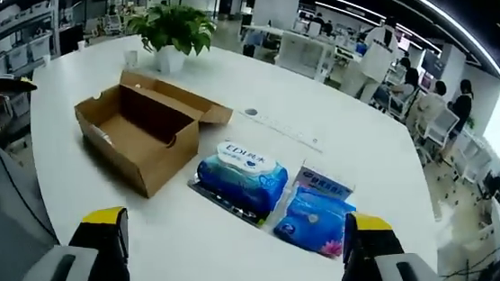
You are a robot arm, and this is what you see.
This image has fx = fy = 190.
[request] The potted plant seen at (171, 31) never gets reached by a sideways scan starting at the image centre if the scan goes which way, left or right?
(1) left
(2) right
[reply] 2
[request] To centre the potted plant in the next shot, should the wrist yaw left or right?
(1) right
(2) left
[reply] 2
